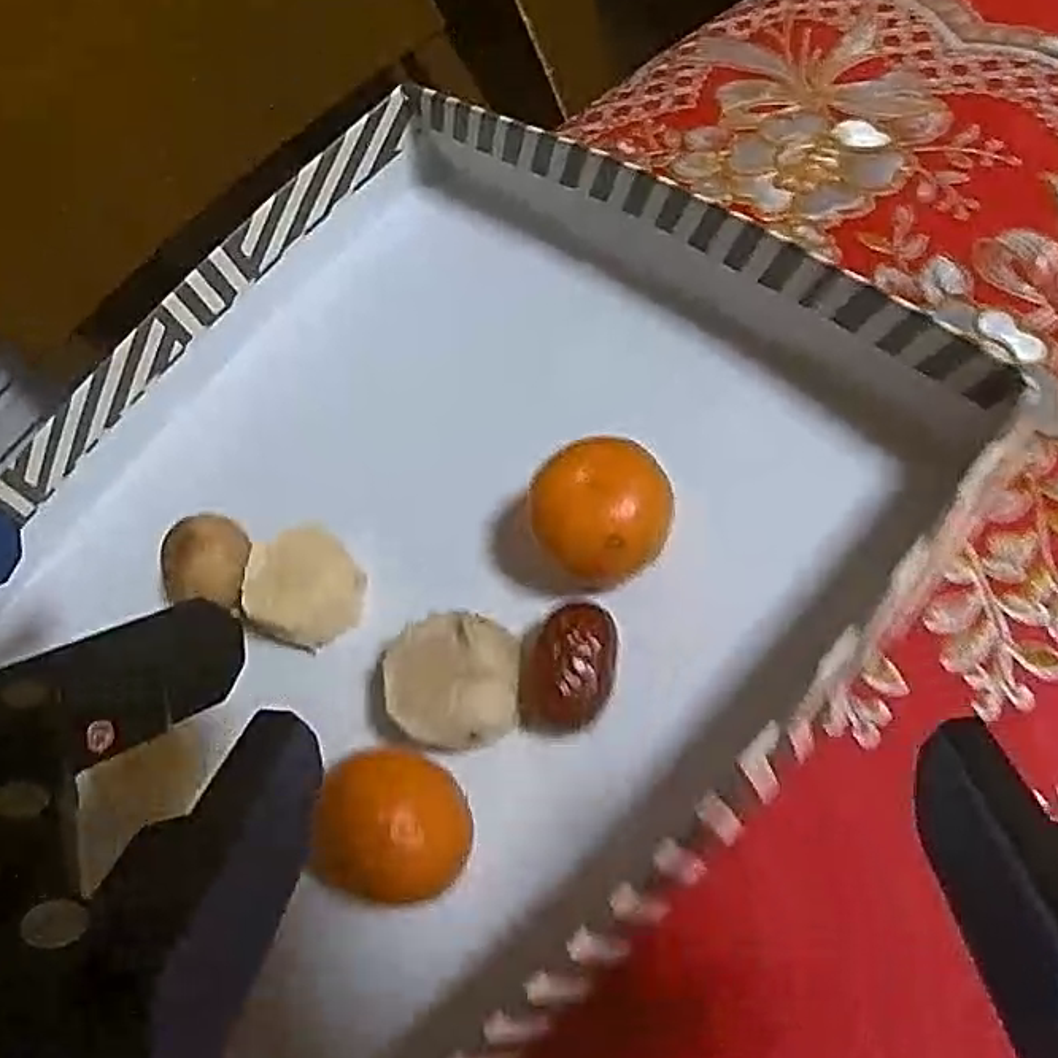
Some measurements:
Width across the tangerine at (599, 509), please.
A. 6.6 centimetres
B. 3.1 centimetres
B. 3.1 centimetres
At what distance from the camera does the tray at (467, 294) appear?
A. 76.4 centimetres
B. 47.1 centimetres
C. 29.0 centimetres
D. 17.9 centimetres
C. 29.0 centimetres
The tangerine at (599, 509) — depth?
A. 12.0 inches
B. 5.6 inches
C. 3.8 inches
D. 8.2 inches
D. 8.2 inches
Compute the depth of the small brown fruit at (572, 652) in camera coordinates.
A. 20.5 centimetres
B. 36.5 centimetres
A. 20.5 centimetres
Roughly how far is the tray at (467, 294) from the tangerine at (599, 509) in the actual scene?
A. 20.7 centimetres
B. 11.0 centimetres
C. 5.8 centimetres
B. 11.0 centimetres
